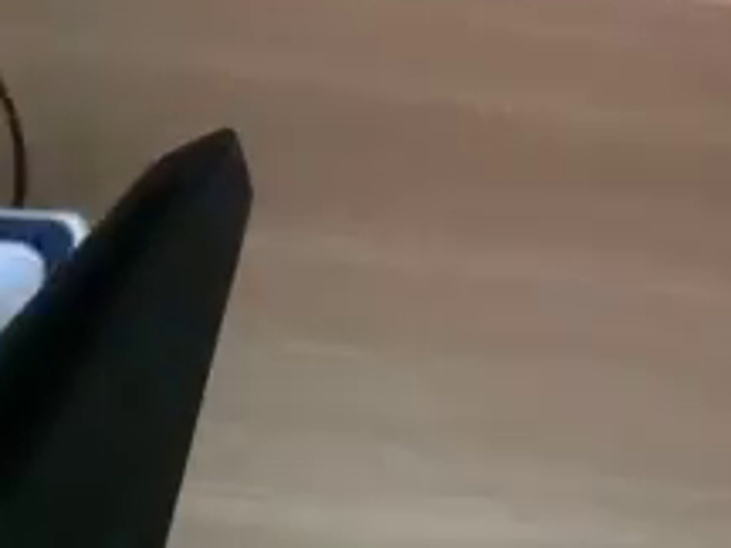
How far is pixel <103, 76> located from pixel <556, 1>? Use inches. About 10.2 in
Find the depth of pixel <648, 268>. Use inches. About 22.2 in
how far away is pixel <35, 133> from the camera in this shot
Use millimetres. About 583 mm
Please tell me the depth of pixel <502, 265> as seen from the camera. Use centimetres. About 55.9 cm
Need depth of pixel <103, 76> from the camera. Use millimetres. About 603 mm
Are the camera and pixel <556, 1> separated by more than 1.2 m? No
